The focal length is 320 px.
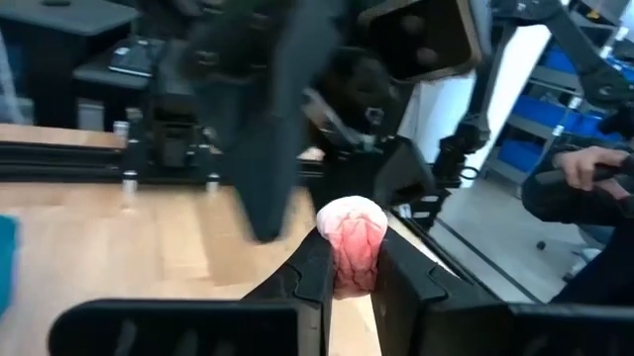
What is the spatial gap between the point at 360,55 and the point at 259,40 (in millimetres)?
57

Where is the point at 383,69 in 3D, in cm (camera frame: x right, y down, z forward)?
(3.2, -5.6, 16.1)

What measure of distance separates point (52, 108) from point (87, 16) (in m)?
0.224

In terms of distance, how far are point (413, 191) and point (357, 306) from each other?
197mm

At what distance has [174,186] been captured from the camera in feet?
1.486

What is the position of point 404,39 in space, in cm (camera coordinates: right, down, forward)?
(4.0, -6.7, 15.1)

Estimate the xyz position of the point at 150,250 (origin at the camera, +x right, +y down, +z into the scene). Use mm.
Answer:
(-179, 73, 337)

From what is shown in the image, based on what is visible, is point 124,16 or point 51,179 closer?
point 51,179

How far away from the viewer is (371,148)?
177 millimetres

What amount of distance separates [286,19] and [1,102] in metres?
0.763

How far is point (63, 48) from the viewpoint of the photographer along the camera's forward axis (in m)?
0.584

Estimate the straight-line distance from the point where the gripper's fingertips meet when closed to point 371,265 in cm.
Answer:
2.3

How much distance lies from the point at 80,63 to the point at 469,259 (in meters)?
2.207

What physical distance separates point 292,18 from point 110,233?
335 mm

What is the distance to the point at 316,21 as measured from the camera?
0.381ft

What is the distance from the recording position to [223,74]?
0.420ft

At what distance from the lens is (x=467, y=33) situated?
0.446 feet

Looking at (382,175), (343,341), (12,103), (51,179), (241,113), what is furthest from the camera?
(12,103)

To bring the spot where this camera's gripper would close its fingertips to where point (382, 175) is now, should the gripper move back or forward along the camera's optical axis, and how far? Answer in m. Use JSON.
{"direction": "forward", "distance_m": 0.050}

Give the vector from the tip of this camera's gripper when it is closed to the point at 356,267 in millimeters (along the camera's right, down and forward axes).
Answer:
(0, 4, -23)

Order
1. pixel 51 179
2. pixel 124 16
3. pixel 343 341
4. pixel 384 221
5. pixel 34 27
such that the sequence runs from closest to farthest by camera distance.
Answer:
pixel 384 221 → pixel 343 341 → pixel 51 179 → pixel 34 27 → pixel 124 16

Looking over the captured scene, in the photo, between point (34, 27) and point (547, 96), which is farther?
point (547, 96)

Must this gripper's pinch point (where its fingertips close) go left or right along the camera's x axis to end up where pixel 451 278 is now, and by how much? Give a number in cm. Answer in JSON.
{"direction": "right", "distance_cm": 1.8}

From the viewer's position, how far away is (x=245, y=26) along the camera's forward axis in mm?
117

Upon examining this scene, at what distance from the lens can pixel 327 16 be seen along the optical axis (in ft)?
0.389

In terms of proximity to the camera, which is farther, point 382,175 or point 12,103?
point 12,103

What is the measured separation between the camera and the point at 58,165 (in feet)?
1.304
